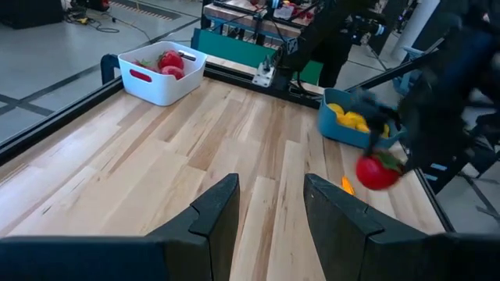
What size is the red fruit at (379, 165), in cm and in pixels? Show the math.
Physical size: about 5.9 cm
Opposite edges: (379, 151), (379, 190)
Size in pixels = 190 - 151 = 39 px
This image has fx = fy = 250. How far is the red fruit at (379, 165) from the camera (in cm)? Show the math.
Distance = focal length * physical size / size in pixels = 250 * 5.9 / 39 = 37.8 cm
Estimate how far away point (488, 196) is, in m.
2.082
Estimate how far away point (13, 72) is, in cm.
213.5
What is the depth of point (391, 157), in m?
0.388
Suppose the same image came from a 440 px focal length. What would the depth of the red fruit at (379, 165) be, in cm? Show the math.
Distance = focal length * physical size / size in pixels = 440 * 5.9 / 39 = 66.6 cm
